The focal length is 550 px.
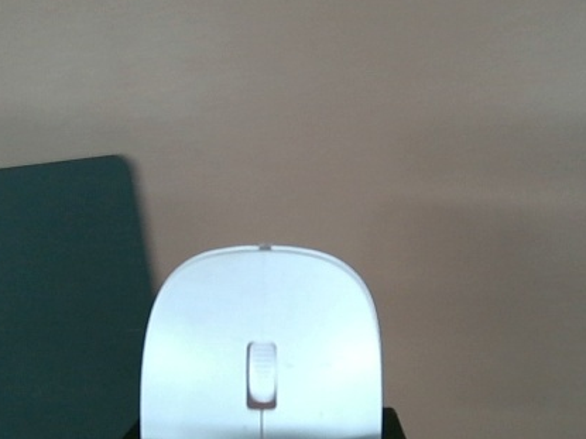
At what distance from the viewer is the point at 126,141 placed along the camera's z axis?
0.313 m

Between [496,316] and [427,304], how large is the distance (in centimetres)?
3.9

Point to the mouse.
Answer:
(261, 408)

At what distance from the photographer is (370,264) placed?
307mm

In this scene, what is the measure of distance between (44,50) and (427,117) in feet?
0.701

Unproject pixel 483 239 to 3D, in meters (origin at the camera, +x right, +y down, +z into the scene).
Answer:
(0.104, 0.011, 0.295)

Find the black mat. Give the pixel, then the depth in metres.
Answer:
(31,311), 0.342 metres

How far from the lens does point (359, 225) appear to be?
30.4 centimetres

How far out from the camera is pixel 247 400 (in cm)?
12.3

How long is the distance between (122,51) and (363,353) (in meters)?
0.243

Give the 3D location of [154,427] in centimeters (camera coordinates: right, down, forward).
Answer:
(-3.2, 4.8, 12.6)

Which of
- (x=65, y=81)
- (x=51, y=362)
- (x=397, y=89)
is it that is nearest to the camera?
(x=397, y=89)

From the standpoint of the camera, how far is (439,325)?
1.011 ft

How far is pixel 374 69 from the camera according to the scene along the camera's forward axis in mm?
286

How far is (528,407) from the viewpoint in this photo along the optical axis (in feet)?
1.017

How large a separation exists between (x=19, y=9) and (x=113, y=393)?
233mm

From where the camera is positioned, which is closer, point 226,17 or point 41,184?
point 226,17

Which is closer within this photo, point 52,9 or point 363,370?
point 363,370

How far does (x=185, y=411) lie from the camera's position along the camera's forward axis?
124mm
